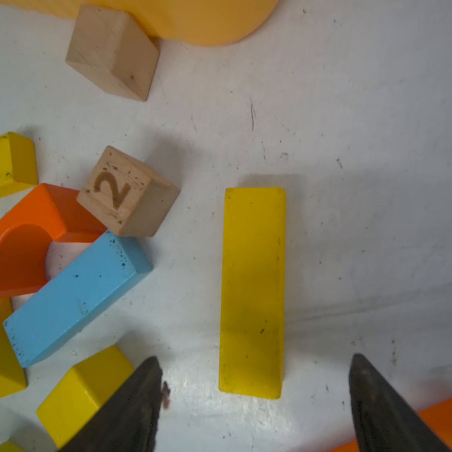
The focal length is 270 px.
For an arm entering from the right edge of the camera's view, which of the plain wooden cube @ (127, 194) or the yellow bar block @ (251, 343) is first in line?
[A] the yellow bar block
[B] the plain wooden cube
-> A
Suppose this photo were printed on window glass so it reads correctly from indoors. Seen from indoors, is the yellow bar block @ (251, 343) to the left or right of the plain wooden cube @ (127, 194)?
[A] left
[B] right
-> B
